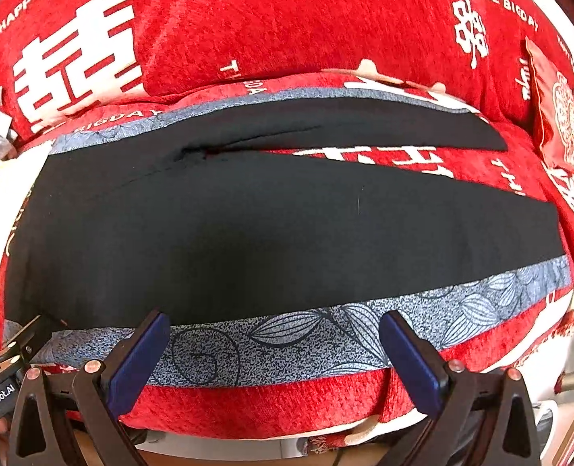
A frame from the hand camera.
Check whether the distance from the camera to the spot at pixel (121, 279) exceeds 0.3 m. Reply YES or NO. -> NO
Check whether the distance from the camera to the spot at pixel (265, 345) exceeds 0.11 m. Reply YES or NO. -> YES
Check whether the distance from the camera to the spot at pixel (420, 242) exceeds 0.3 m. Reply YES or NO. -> NO
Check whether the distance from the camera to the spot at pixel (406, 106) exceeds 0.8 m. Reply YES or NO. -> NO
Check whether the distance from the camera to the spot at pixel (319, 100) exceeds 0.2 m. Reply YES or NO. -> YES
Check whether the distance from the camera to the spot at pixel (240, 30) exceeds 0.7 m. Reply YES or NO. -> NO
